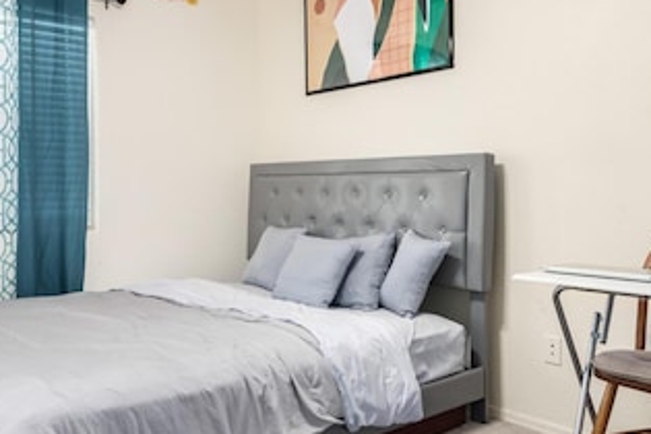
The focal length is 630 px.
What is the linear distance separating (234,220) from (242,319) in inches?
69.5

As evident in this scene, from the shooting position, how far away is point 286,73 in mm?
4239

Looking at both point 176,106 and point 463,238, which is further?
point 176,106

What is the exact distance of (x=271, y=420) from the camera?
2.07 metres

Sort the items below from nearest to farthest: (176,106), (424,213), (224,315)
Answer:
(224,315)
(424,213)
(176,106)

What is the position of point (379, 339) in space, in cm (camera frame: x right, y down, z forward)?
(20, 48, 255)

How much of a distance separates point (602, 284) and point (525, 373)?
3.49ft

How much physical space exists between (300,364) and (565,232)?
144 cm

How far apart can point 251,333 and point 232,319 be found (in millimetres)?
275

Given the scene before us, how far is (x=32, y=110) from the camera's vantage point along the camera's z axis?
3.17 meters

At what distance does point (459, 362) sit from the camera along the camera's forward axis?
298cm

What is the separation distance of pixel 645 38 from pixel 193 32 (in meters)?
2.56

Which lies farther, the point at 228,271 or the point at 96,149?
the point at 228,271

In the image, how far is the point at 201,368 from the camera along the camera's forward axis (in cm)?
195

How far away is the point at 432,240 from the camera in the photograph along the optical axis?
310 centimetres

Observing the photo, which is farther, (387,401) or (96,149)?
(96,149)

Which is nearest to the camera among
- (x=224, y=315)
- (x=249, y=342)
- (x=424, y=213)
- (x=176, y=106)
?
(x=249, y=342)

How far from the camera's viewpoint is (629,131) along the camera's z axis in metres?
2.79

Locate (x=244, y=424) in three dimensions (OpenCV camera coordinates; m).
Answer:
(-0.26, 0.65, 1.97)

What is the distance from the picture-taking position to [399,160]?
3383 millimetres

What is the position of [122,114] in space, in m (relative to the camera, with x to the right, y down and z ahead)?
(-1.24, -0.62, 3.67)

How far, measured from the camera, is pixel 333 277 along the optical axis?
2993 mm

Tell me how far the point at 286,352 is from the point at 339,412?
30 cm
